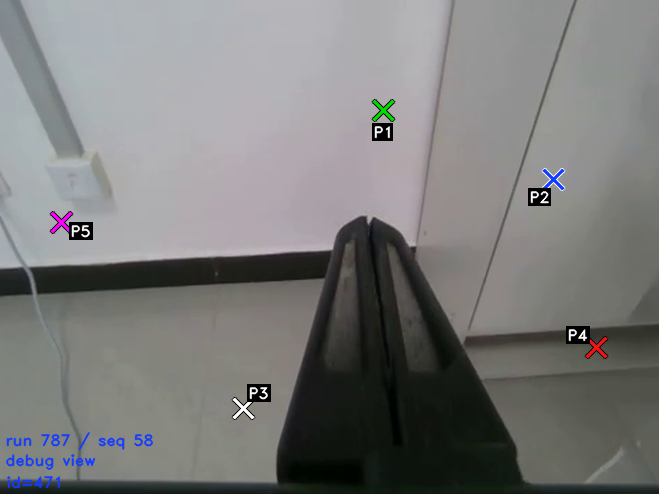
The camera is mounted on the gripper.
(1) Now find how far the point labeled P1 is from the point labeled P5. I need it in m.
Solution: 0.452 metres
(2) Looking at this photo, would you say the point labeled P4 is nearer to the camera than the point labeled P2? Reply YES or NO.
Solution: NO
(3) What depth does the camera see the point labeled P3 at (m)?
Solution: 0.566 metres
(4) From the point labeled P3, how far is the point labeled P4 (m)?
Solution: 0.496 metres
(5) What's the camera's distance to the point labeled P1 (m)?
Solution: 0.543 metres
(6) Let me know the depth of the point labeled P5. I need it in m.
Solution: 0.601 metres
